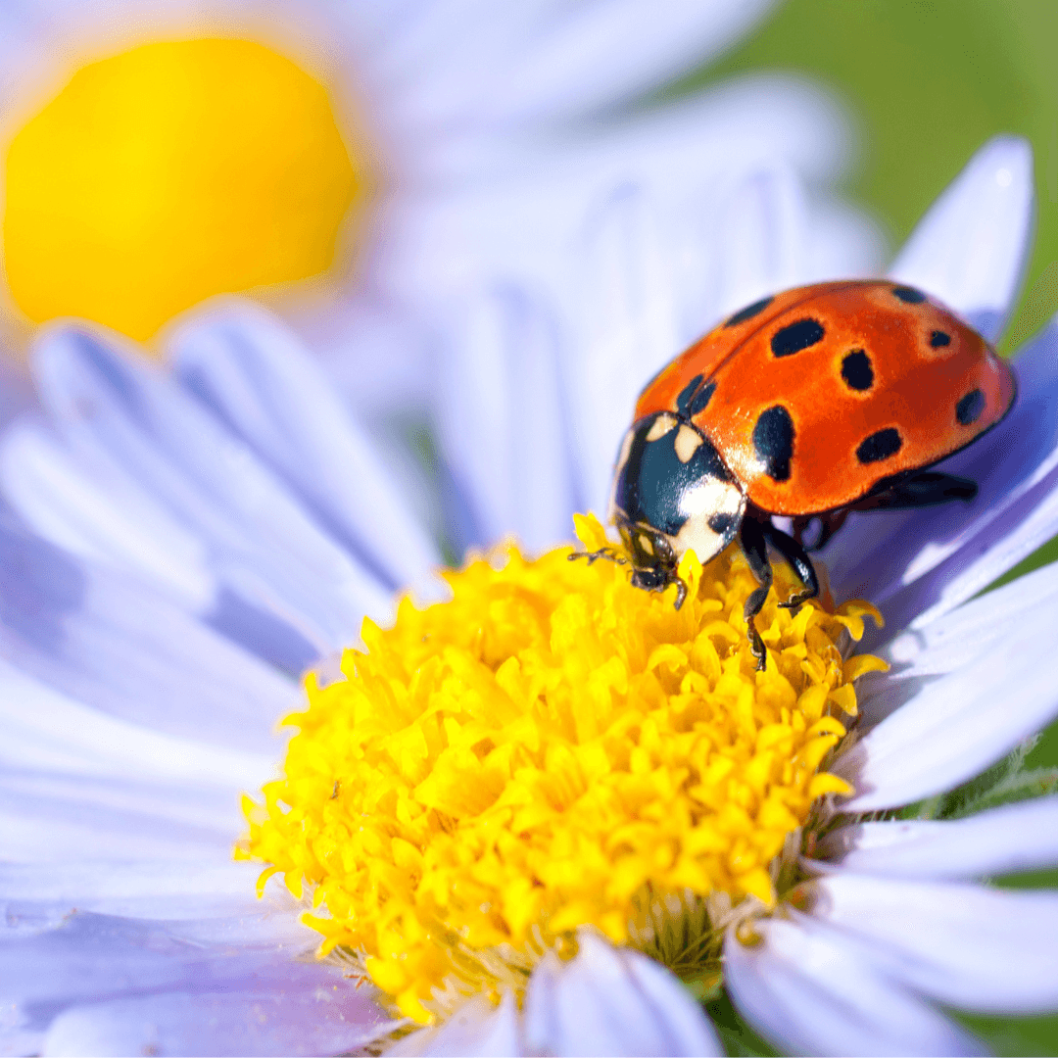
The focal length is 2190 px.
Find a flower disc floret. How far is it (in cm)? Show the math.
Pixel: (550, 766)
Edge pixels: (264, 877), (872, 612)
Size in the image = sqrt((872 - 264)**2 + (877 - 612)**2) = 663 px
Real size ~ 1.1 cm
Depth = focal length * real size / size in the image = 2190 * 1.1 / 663 = 3.6 cm
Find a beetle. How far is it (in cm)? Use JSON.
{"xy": [802, 430], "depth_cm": 3.8}
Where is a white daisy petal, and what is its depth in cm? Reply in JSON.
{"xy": [208, 486], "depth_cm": 4.8}
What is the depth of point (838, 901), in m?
0.035
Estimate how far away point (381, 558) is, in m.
0.049
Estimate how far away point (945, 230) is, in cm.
4.5
